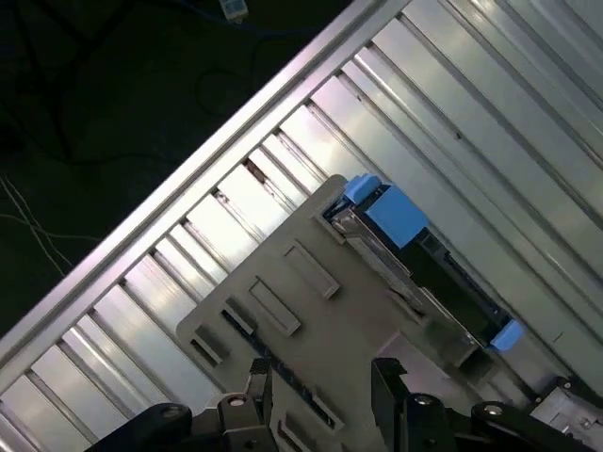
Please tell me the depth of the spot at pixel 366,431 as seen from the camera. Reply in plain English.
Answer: The spot at pixel 366,431 sits 333 mm from the camera.
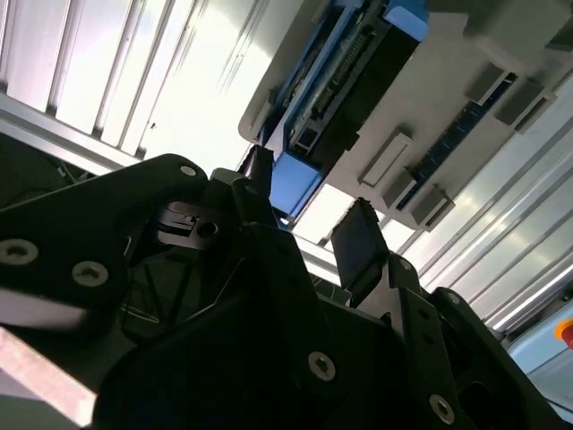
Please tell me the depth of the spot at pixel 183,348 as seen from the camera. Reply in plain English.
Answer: The spot at pixel 183,348 sits 64 mm from the camera.
